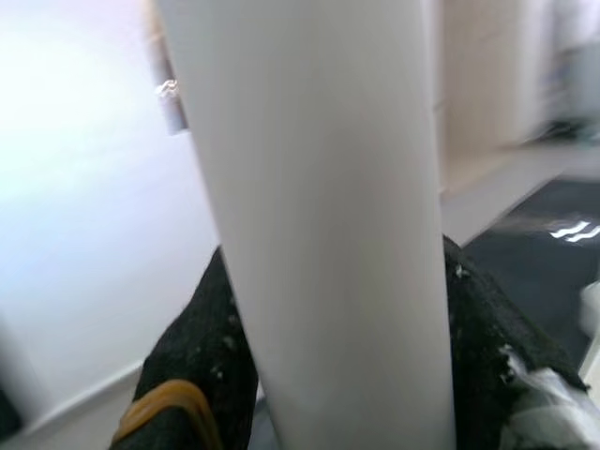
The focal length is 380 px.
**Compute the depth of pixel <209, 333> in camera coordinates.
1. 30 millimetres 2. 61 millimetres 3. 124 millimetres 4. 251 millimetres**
2.

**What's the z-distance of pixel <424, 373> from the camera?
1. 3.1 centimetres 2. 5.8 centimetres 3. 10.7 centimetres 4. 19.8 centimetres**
2.

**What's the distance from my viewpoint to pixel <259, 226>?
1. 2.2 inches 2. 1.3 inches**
1.

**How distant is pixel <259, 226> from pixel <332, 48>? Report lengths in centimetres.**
2.8 centimetres

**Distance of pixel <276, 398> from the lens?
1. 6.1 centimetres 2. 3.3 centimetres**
1.

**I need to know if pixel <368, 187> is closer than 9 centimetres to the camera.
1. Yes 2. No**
1.

